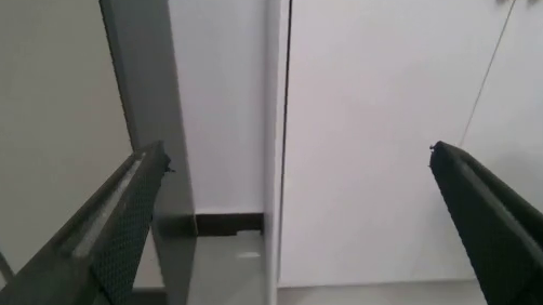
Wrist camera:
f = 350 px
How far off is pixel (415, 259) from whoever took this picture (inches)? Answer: Roughly 23.4 inches.
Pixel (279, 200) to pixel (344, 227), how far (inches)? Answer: Roughly 4.7 inches.
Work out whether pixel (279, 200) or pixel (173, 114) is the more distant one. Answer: Pixel (173, 114).
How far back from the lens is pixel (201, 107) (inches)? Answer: Roughly 27.3 inches.
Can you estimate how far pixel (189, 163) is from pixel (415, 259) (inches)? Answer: Roughly 19.0 inches.
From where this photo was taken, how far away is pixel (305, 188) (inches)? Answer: Roughly 18.8 inches.
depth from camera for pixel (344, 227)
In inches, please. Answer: Roughly 20.9 inches.
